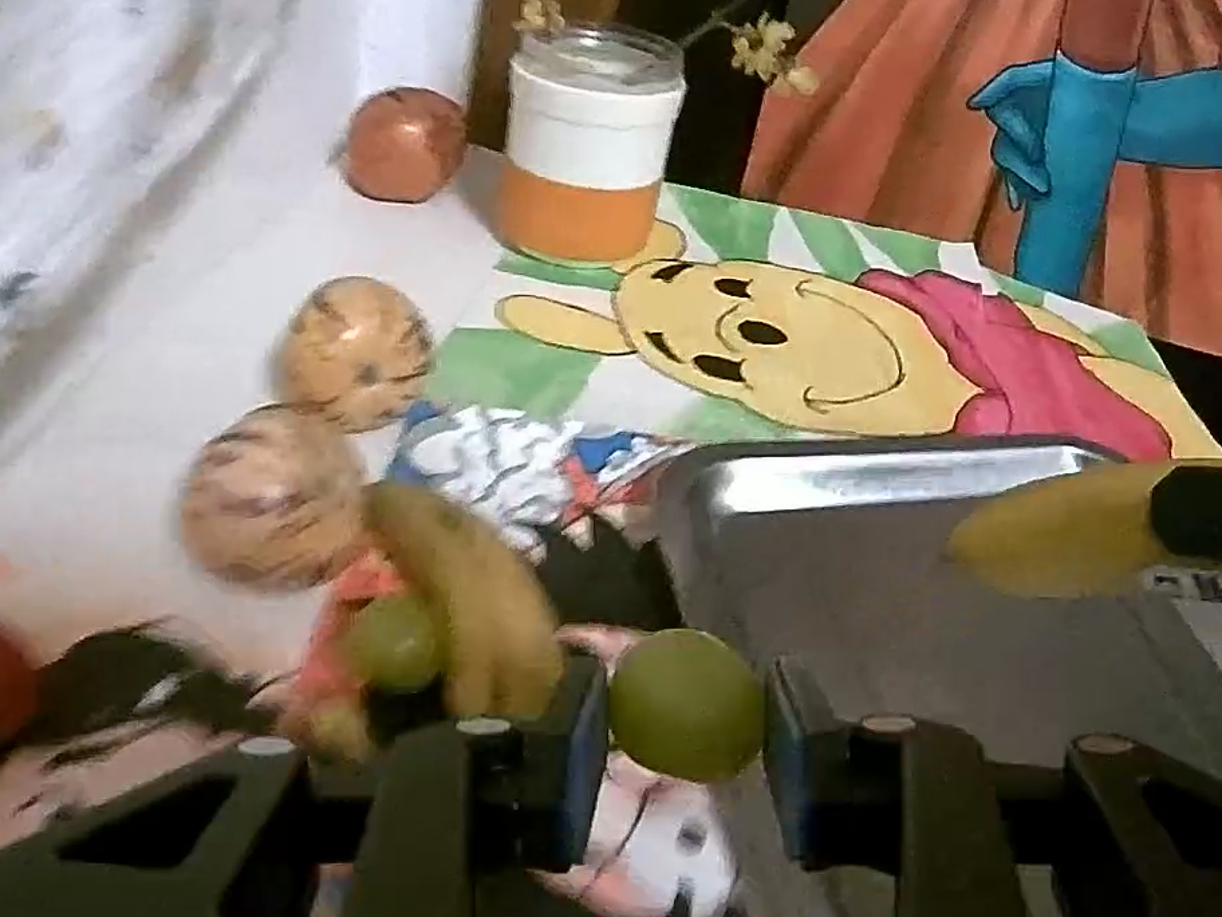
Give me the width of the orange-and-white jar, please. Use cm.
Around 7.7 cm across.

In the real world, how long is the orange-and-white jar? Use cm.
11.6 cm.

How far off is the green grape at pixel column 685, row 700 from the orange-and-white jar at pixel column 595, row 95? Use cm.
Somewhere around 34.7 cm.

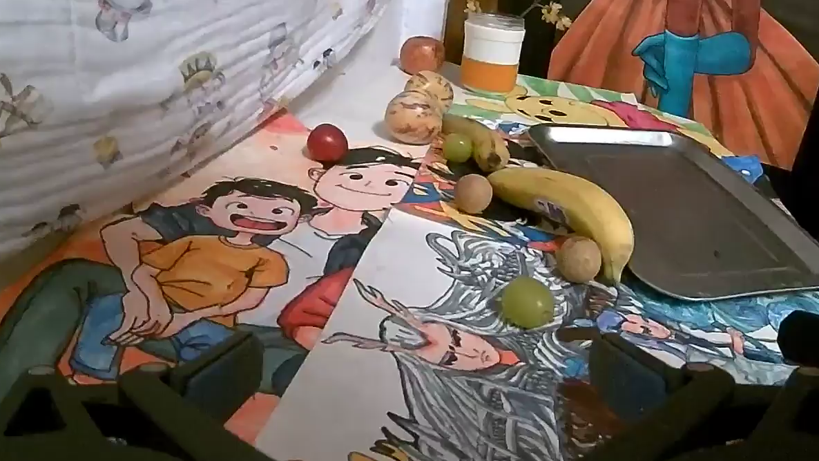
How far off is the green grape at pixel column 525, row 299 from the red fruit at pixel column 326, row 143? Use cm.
Somewhere around 22.1 cm.

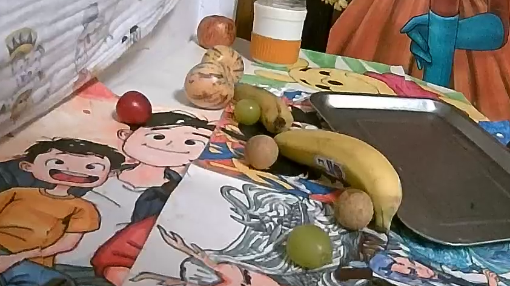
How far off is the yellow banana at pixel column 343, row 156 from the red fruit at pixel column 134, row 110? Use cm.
Somewhere around 18.9 cm.

